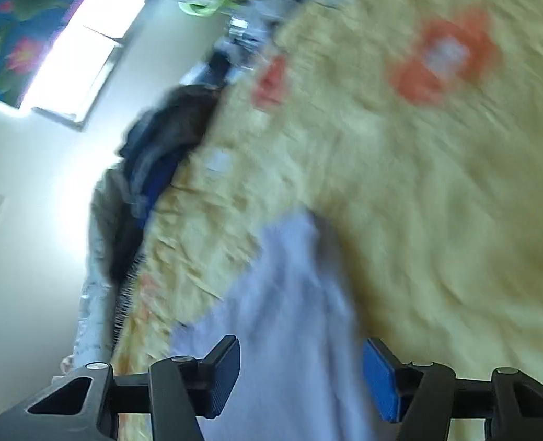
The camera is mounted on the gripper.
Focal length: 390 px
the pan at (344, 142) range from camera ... No pan in view.
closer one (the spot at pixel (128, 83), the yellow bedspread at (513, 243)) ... The yellow bedspread at (513, 243).
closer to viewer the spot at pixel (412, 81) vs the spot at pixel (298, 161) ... The spot at pixel (412, 81).
